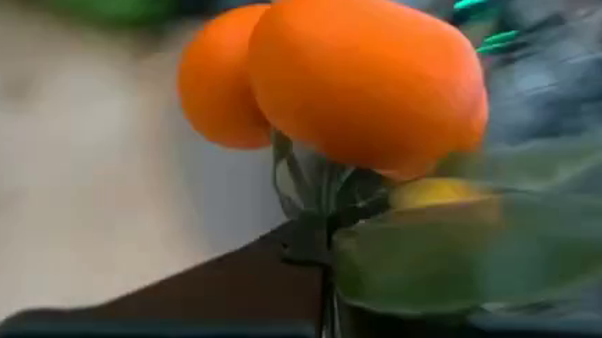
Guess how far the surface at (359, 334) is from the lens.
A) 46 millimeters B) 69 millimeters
B)
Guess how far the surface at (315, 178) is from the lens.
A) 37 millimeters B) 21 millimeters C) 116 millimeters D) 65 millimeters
C)
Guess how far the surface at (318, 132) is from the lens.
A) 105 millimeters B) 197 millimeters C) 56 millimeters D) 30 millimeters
A)
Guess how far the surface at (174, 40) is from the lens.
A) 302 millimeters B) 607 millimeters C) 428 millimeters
C)
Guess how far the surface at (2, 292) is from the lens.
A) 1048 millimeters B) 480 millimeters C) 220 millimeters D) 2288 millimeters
C)
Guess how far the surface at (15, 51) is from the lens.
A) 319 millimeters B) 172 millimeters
A)
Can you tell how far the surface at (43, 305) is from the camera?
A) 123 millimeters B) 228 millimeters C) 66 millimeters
B)
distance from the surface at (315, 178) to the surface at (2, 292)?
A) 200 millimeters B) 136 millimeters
A)
